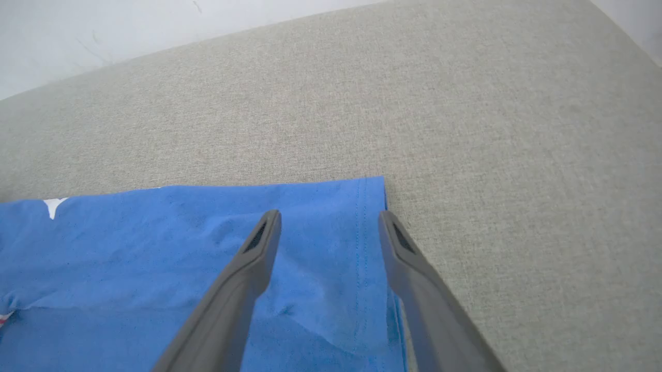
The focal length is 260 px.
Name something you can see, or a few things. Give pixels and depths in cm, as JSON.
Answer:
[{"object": "stitched blue hem", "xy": [370, 233], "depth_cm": 16.4}]

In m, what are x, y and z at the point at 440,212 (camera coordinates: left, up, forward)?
(-0.078, -0.019, 0.179)

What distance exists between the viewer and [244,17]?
0.46m

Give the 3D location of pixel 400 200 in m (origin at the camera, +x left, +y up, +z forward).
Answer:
(-0.052, -0.011, 0.186)

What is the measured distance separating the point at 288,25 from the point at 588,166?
35.5 cm

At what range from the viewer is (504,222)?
170mm

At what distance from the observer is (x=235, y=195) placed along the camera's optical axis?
0.20 meters

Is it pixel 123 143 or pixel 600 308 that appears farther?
pixel 123 143

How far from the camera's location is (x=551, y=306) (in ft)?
0.49

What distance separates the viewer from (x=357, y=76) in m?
0.26

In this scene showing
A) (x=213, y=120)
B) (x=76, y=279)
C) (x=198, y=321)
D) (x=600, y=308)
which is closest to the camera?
(x=198, y=321)

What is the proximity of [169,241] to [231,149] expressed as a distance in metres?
0.09

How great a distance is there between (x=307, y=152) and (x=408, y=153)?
0.08 m

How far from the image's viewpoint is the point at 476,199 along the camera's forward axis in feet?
0.59

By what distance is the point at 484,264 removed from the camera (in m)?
0.16

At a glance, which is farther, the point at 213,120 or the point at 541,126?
the point at 213,120

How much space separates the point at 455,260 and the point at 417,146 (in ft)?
0.29

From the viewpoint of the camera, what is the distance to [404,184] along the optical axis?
0.627 ft
